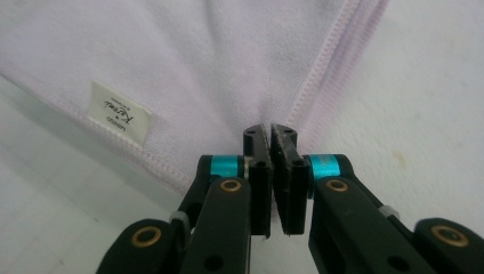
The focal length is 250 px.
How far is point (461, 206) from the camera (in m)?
0.13
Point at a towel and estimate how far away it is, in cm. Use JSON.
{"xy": [200, 56], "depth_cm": 17.1}
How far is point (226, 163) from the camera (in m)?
0.09
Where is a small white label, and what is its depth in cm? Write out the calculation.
Location: (120, 112)
Endpoints: (108, 130), (125, 98)
Apparent span = √((125 - 108)² + (130 - 98)²) = 36 px
Physical span ≈ 2.2 cm
Distance from the camera = focal length × physical span / apparent span = 250 × 2.2 / 36 = 15.3 cm
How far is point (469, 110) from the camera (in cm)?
15.3
